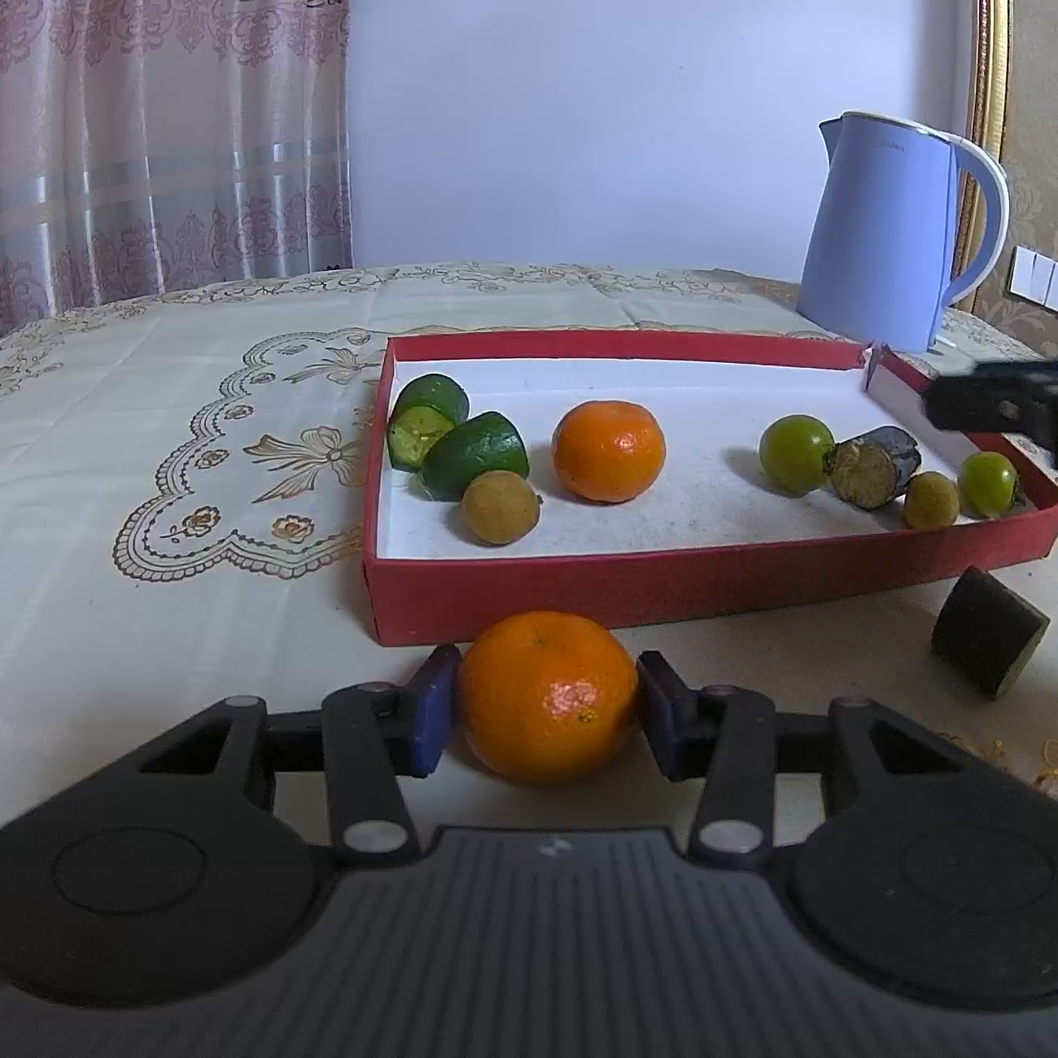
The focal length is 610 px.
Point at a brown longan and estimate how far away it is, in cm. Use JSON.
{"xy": [500, 505], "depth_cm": 20.6}
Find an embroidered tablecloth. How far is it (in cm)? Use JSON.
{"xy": [123, 521], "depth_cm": 21.4}
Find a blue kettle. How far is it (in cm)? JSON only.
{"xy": [894, 236], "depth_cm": 45.7}
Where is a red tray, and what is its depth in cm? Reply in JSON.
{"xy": [652, 583], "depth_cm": 17.5}
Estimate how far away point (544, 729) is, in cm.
11.9
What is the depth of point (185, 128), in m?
0.695
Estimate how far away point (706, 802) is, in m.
0.068
